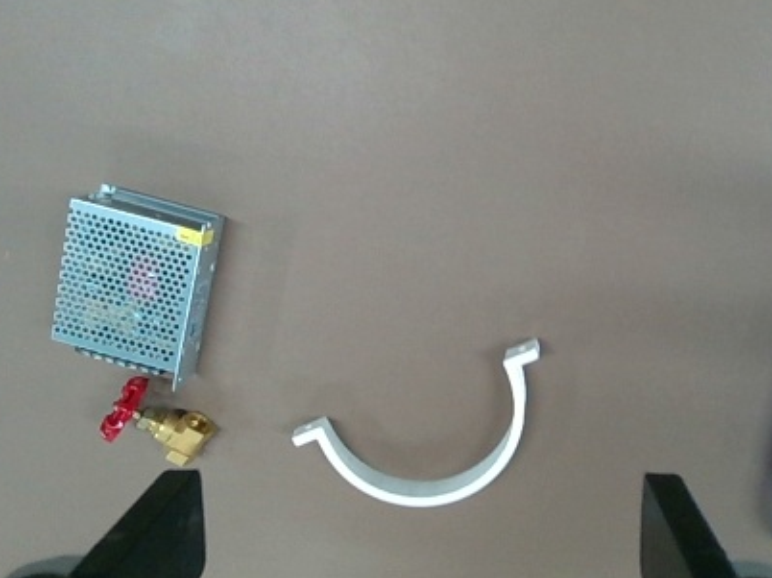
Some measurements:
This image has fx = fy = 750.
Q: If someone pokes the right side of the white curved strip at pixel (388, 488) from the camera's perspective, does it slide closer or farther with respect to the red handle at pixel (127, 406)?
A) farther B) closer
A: B)
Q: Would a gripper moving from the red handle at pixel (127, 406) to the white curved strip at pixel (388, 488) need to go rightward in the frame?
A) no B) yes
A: B)
